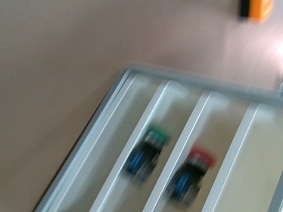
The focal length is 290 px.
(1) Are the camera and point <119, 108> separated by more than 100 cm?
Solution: no
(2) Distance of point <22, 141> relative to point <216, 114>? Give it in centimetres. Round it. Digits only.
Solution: 25
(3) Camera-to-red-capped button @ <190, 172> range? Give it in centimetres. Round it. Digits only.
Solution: 38
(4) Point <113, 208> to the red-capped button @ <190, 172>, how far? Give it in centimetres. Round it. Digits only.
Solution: 11
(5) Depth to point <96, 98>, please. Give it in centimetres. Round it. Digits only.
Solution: 45
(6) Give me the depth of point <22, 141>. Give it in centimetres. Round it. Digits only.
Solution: 37
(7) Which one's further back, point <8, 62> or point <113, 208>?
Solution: point <113, 208>
